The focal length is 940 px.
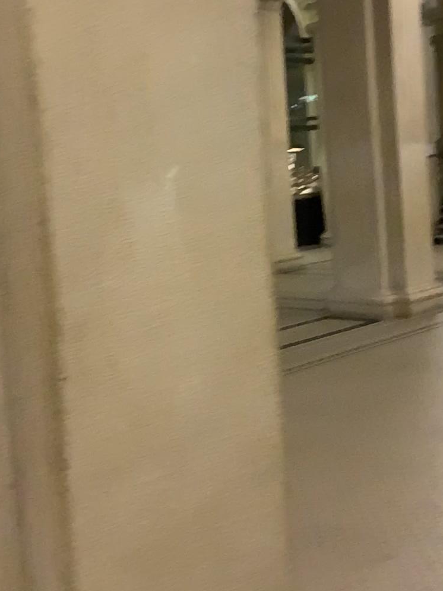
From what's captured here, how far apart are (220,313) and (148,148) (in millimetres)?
348

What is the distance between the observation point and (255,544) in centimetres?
187

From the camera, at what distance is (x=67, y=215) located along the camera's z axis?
1.51 metres

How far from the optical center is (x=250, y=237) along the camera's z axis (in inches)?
72.1

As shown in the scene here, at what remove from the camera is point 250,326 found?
184 cm

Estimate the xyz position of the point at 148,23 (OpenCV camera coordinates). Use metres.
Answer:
(-0.13, -0.47, 1.61)

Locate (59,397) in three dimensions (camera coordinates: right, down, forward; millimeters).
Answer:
(-259, 162, 1539)

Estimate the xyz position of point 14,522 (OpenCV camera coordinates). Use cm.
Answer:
(-35, 38, 165)

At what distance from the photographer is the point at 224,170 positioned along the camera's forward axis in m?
1.76

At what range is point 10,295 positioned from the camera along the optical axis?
5.18 feet

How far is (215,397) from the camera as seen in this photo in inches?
70.0

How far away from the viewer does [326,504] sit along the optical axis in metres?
4.29

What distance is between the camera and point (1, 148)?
1539 mm
